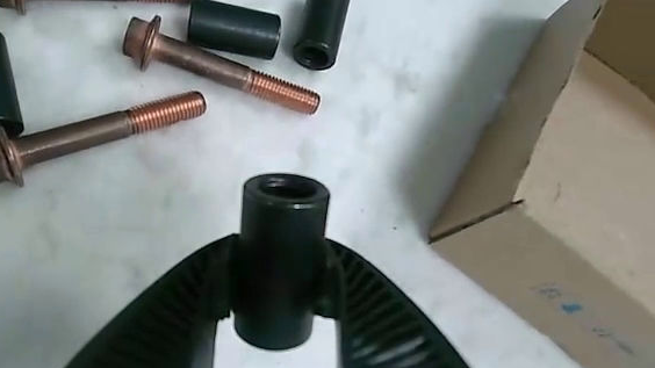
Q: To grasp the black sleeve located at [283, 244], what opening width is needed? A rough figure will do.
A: About 0.02 metres.
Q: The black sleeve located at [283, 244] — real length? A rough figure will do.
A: About 0.04 metres.
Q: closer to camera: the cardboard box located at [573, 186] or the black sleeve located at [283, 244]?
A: The black sleeve.
